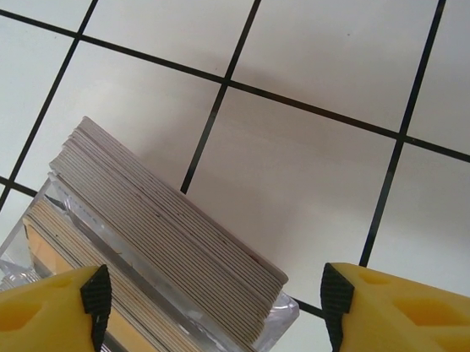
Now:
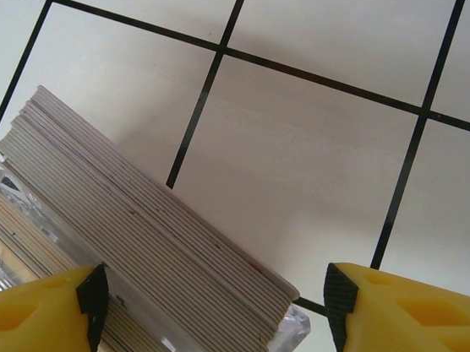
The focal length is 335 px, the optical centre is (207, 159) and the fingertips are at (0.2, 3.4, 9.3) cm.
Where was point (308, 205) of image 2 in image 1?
[303, 212]
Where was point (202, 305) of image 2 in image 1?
[213, 288]
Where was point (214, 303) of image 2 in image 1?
[222, 286]
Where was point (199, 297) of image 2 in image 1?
[210, 282]
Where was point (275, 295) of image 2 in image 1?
[269, 280]
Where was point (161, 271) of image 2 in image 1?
[180, 262]
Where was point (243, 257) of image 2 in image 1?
[244, 250]
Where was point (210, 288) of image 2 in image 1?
[219, 275]
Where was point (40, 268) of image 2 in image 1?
[77, 262]
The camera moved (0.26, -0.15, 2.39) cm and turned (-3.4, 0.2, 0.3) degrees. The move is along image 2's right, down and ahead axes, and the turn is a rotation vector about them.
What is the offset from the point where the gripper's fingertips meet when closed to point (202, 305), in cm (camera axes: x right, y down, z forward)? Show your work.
Match in image 1: (213, 288)
Lens distortion: small
With the camera's turn undone = (213, 288) rotated by (3.4, -0.2, -0.3) degrees = (212, 266)
Shift in y = 266 - 305 = -39 px
Pixels from centre = 266 - 159 = 107 px
Depth = (focal length × move down - pixels from centre × move ahead) / shift = (335 × (-0.15) - 107 × 2.39) / (-39) = (-50.25 - 255.73) / (-39) = -305.98 / (-39) = 7.8 cm
Right of the camera = (x - centre x) × depth / focal length = (202 - 207) × 7.8 / 335 = -0.1 cm
Down from the camera = (y - centre y) × depth / focal length = (305 - 159) × 7.8 / 335 = 3.4 cm
From the fingertips = (right, down, depth) - fingertips = (-0.1, 3.4, 7.8) - (0.2, 3.4, 9.3) = (-0.3, 0.0, -1.5) cm
Between the fingers? yes
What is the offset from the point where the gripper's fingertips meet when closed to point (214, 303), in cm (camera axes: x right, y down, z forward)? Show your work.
Match in image 1: (222, 286)
Lens distortion: small
With the camera's turn undone = (222, 286) rotated by (3.4, -0.2, -0.3) degrees = (221, 264)
Shift in y = 264 - 303 = -39 px
Pixels from centre = 264 - 159 = 105 px
Depth = (focal length × move down - pixels from centre × move ahead) / shift = (335 × (-0.15) - 105 × 2.39) / (-39) = (-50.25 - 250.95) / (-39) = -301.2 / (-39) = 7.7 cm
Right of the camera = (x - centre x) × depth / focal length = (214 - 207) × 7.7 / 335 = 0.2 cm
Down from the camera = (y - centre y) × depth / focal length = (303 - 159) × 7.7 / 335 = 3.3 cm
From the fingertips = (right, down, depth) - fingertips = (0.2, 3.3, 7.7) - (0.2, 3.4, 9.3) = (0.0, -0.1, -1.6) cm
Between the fingers? yes
